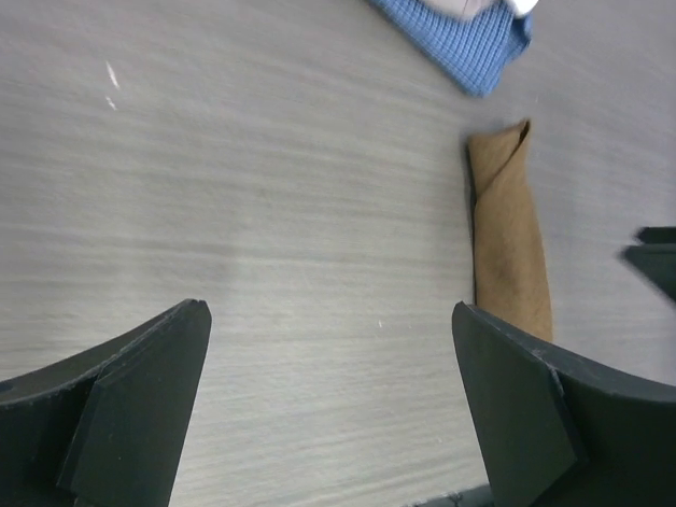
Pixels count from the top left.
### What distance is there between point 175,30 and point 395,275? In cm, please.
25.8 cm

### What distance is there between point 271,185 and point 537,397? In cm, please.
26.9 cm

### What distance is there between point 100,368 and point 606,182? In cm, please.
65.2 cm

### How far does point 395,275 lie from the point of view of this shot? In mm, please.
387 mm

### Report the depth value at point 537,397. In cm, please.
8.7 cm

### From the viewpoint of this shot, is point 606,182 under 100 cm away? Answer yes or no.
yes

